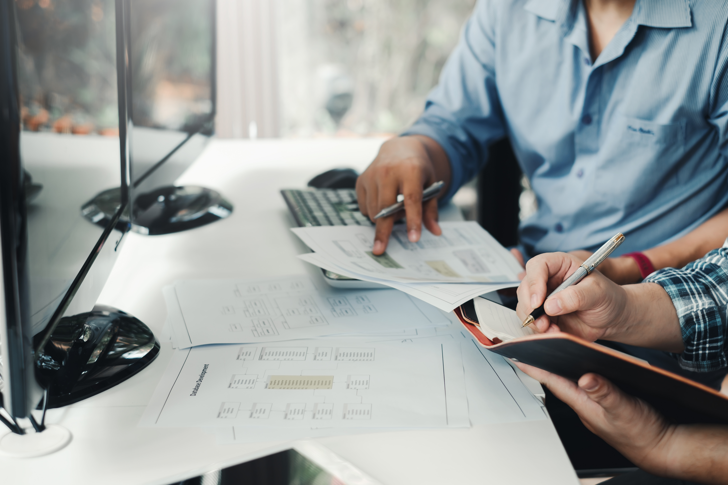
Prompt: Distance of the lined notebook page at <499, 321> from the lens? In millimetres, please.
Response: Approximately 665 mm.

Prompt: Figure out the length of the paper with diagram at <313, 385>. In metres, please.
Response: I make the paper with diagram at <313, 385> about 0.276 m.

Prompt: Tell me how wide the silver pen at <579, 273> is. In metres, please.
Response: Somewhere near 0.010 m.

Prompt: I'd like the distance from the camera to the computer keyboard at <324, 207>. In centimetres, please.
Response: Approximately 99.1 cm.

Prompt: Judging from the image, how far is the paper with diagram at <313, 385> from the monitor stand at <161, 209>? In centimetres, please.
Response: About 51.4 cm.

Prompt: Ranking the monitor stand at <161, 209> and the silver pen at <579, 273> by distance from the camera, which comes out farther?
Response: The monitor stand is further away.

